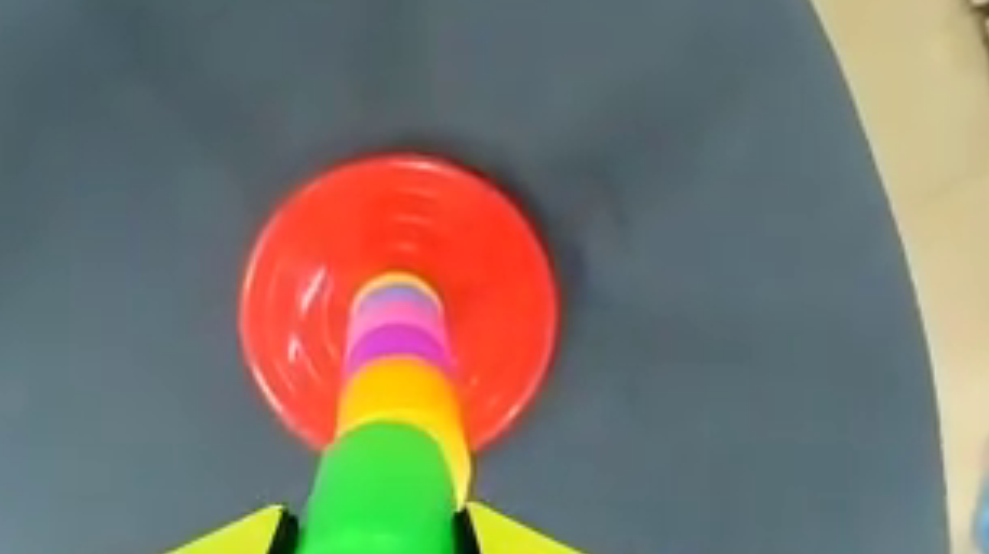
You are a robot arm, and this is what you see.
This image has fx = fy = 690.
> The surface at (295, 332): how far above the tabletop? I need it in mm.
21 mm
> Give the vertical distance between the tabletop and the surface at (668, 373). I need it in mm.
0 mm
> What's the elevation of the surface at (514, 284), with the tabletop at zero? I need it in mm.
19 mm
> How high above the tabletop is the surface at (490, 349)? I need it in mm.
19 mm
